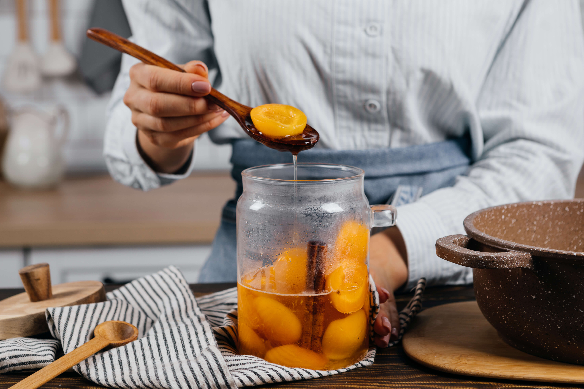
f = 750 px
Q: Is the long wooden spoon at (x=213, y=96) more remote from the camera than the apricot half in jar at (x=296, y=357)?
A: Yes
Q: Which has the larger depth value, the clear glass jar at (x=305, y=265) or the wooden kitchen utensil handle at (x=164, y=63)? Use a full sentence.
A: Of the clear glass jar at (x=305, y=265) and the wooden kitchen utensil handle at (x=164, y=63), the more distant from the viewpoint is the wooden kitchen utensil handle.
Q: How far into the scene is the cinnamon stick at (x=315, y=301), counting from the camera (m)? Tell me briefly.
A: The depth of the cinnamon stick at (x=315, y=301) is 0.593 meters.
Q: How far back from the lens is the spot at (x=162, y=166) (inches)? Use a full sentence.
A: Seen from the camera, the spot at (x=162, y=166) lies at a depth of 39.0 inches.
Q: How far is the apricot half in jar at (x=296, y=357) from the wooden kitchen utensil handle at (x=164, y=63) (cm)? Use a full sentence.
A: As the crow flies, the apricot half in jar at (x=296, y=357) to the wooden kitchen utensil handle at (x=164, y=63) is 32.9 centimeters.
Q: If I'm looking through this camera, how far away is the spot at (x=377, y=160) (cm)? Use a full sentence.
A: Seen from the camera, the spot at (x=377, y=160) lies at a depth of 94.0 centimeters.
